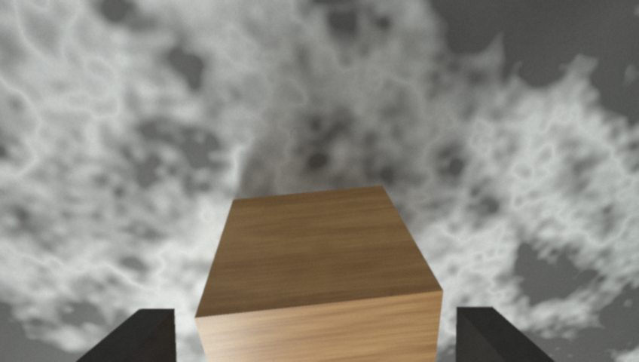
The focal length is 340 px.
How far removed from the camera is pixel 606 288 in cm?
15.9

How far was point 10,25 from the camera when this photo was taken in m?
0.10

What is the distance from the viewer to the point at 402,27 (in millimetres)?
105

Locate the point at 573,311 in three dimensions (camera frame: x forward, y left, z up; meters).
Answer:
(0.164, -0.123, -0.063)

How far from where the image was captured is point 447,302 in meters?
0.15

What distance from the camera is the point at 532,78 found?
0.376 ft

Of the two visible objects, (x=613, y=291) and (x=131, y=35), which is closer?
(x=131, y=35)

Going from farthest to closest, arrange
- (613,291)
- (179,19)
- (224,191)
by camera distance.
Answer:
(613,291) > (224,191) > (179,19)

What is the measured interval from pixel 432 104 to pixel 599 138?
67 millimetres

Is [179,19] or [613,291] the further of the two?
[613,291]

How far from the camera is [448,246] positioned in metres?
0.14

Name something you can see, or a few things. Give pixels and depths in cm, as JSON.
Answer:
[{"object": "cube", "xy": [319, 283], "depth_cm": 8.1}]

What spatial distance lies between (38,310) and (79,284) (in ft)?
0.07

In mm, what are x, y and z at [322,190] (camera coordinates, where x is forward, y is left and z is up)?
(126, -1, -4)

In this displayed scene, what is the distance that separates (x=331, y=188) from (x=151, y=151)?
0.208 feet

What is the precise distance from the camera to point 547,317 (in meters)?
0.16

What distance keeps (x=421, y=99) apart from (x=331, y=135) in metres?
0.03

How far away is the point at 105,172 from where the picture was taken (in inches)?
4.58
